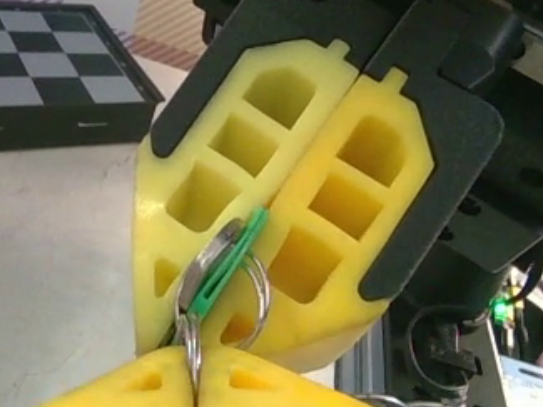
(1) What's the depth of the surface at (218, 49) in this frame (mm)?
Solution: 118 mm.
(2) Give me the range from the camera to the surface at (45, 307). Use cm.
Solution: 36.5 cm.
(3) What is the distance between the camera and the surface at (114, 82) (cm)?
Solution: 50.8 cm.
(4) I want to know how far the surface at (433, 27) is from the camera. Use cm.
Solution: 11.9 cm.
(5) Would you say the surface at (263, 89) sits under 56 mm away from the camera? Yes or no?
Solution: No.
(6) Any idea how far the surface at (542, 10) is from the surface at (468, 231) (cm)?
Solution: 5.8 cm.
